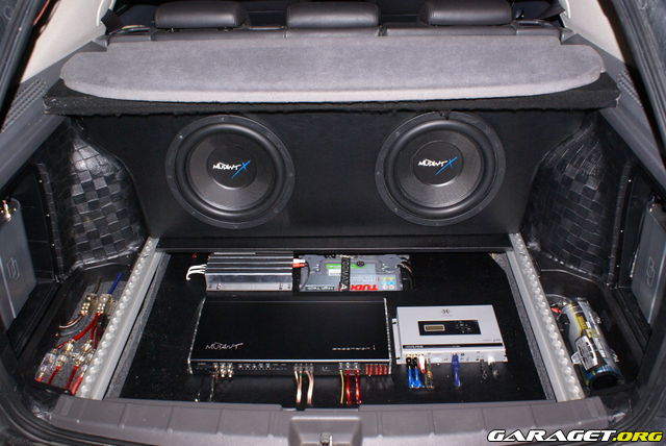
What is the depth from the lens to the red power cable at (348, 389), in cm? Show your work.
Opposite edges: (347, 373), (348, 404)
True span parallel to the image plane ≈ 6.3 cm
Span in pixels = √((348 - 347)² + (404 - 373)²) = 31 px
Focal length ≈ 560 px
Depth = focal length · true span / span in pixels = 560 · 6.3 / 31 = 113.8 cm
